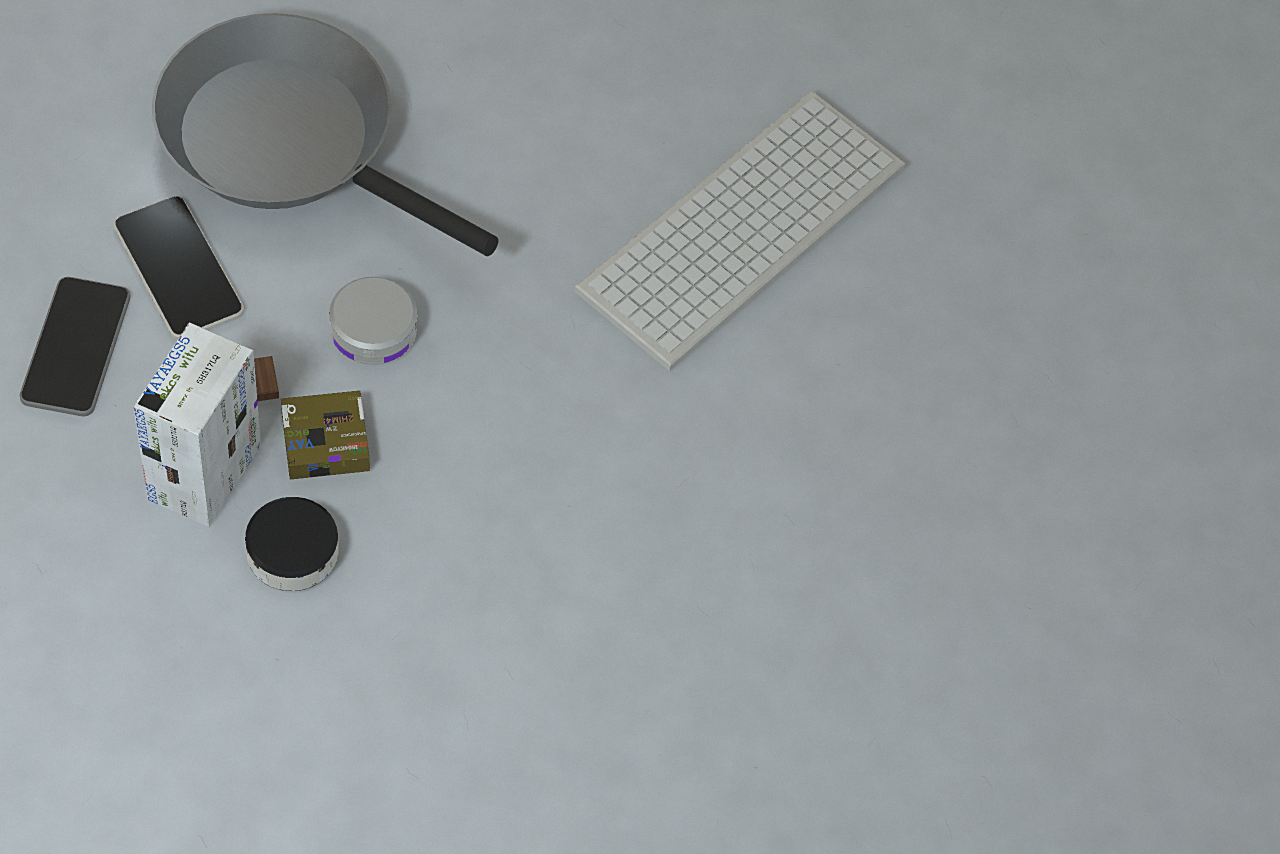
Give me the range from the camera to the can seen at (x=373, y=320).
2.62 m
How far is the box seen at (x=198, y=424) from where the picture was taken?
2.39 m
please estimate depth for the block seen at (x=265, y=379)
2.60 m
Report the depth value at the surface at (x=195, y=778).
2.40 m
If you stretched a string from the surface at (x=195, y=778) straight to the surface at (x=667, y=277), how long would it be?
0.69 m
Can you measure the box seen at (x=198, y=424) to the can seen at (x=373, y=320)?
0.28 m
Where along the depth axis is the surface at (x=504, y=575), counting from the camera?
2.53 m
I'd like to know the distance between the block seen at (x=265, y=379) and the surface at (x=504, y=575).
0.31 m
